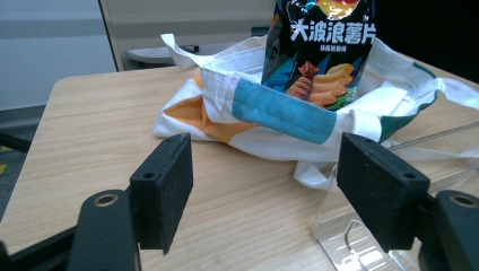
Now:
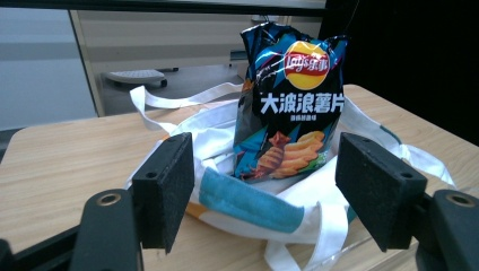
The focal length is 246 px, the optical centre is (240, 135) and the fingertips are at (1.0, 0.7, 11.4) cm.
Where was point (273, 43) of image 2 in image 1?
out of view
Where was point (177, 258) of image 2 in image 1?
[210, 177]
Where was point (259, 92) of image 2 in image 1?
[289, 19]
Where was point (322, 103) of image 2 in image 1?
[353, 33]
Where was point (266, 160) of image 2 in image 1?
[294, 92]
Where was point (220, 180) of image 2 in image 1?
[254, 88]
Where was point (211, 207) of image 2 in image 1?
[244, 116]
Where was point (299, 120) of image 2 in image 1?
[329, 50]
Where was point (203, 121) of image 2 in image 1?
[231, 64]
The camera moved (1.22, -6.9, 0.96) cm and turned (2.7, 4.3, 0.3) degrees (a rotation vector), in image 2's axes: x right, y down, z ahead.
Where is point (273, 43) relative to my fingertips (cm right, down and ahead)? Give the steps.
Same point in image 1: out of view, so can't triangulate
Depth by eye ≈ 27.5 cm
Right of the camera ≈ 3.8 cm
Down from the camera ≈ -10.4 cm
From the fingertips = (right, down, depth) - fingertips = (3.8, -10.4, 27.5) - (1.0, 0.7, 11.4) = (2.8, -11.1, 16.1) cm
Between the fingers? no
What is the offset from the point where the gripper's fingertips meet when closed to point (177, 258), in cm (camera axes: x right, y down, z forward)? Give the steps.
Same point in image 1: (210, 177)
Lens distortion: small
Without the rotation = (210, 177) rotated by (-2.7, -4.3, -0.3) degrees = (191, 190)
Shift in y = 190 - 258 = -68 px
Pixels from centre = 190 - 135 = 55 px
Depth = (focal length · move down - pixels from centre · move ahead) / shift = (246 · (-6.9) - 55 · 0.96) / (-68) = (-1697.4 - 52.8) / (-68) = -1750.2 / (-68) = 25.7 cm
Right of the camera = (x - centre x) · depth / focal length = (177 - 240) · 25.7 / 246 = -6.6 cm
Down from the camera = (y - centre y) · depth / focal length = (258 - 135) · 25.7 / 246 = 12.8 cm
From the fingertips = (right, down, depth) - fingertips = (-6.6, 12.8, 25.7) - (1.0, 0.7, 11.4) = (-7.6, 12.1, 14.3) cm
Between the fingers? no
